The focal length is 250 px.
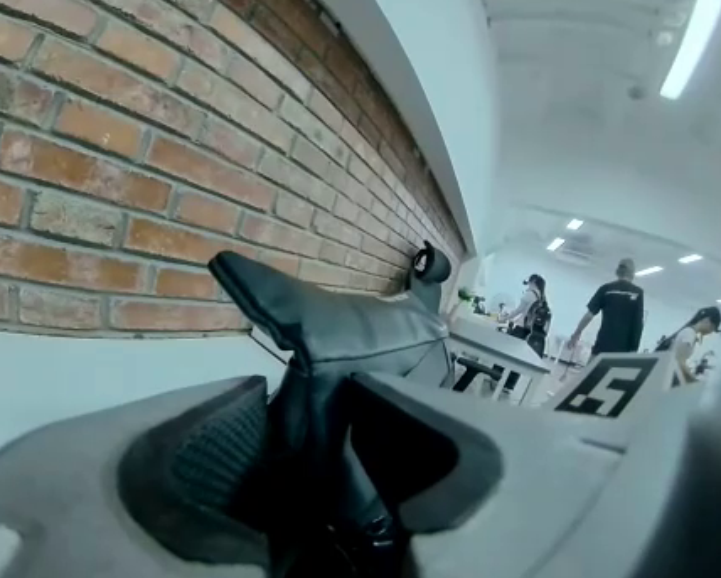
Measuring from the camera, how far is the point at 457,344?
1.461m

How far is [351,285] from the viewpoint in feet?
2.616

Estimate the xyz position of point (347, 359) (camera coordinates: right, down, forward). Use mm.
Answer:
(-5, 32, 113)

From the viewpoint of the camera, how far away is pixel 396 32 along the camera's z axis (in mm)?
360

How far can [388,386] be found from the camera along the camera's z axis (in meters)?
0.094

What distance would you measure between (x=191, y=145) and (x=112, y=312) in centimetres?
26.5

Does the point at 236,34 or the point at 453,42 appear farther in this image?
the point at 453,42

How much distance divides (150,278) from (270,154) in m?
0.292

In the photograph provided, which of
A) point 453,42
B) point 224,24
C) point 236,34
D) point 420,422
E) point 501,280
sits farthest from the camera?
point 501,280

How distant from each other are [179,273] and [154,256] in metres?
0.050

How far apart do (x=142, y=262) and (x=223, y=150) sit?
20.8cm

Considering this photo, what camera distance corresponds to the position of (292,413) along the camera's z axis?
0.099 metres

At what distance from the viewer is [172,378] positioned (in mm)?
307

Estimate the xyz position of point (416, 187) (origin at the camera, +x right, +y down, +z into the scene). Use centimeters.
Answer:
(24.7, -41.8, 102.3)

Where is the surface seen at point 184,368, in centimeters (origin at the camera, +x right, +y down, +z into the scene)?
(-26.7, 13.3, 33.3)

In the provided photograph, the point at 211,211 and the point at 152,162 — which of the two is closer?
the point at 152,162

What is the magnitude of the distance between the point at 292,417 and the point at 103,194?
0.337 meters

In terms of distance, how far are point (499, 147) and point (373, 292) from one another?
2.305m

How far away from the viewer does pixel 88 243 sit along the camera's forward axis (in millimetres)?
199

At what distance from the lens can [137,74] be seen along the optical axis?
16.8 centimetres

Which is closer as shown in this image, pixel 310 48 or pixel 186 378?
pixel 186 378

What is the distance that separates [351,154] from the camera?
58.6 cm

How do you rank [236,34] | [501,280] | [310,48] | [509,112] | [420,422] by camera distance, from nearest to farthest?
[420,422] → [236,34] → [310,48] → [509,112] → [501,280]
